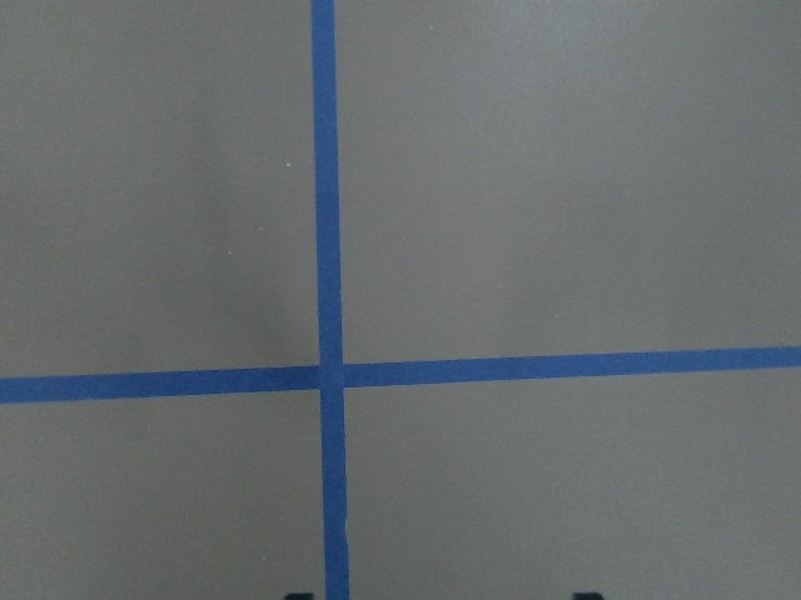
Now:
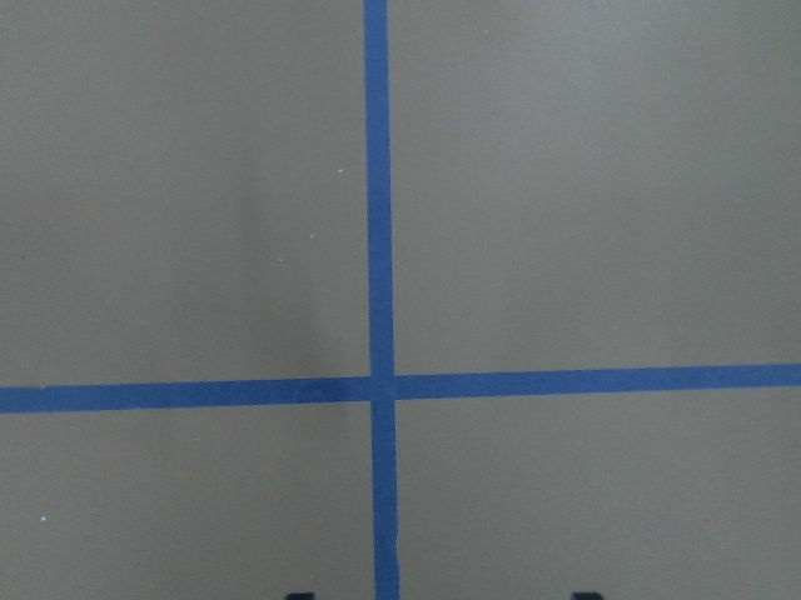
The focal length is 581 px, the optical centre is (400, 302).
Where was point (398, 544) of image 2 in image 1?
[348, 527]
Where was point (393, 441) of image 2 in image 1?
[343, 428]
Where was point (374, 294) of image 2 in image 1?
[323, 285]
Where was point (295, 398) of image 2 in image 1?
[246, 387]
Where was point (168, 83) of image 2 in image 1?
[117, 78]
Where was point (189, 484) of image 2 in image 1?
[142, 472]
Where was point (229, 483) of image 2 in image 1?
[181, 470]
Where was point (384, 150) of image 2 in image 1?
[332, 144]
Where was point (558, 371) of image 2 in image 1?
[503, 359]
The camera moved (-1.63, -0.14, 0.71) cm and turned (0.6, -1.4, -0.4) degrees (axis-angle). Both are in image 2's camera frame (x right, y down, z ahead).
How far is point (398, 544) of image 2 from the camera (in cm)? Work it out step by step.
Same point in image 1: (348, 527)
Lens distortion: small
With the camera's turn undone = (348, 527) rotated by (-0.6, 1.4, 0.4) degrees = (361, 533)
Shift in x = 361 - 398 = -37 px
Pixels from centre = 361 - 400 = -39 px
Depth = (focal length × move right - pixels from centre × move ahead) / shift = (581 × (-1.63) - (-39) × 0.71) / (-37) = (-947.03 - (-27.69)) / (-37) = -919.34 / (-37) = 24.8 cm
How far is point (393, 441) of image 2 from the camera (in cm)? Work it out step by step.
Same point in image 1: (343, 428)
Lens distortion: small
With the camera's turn undone = (343, 428) rotated by (-0.6, 1.4, 0.4) degrees = (356, 434)
Shift in x = 356 - 393 = -37 px
Pixels from centre = 356 - 400 = -44 px
Depth = (focal length × move right - pixels from centre × move ahead) / shift = (581 × (-1.63) - (-44) × 0.71) / (-37) = (-947.03 - (-31.24)) / (-37) = -915.79 / (-37) = 24.8 cm
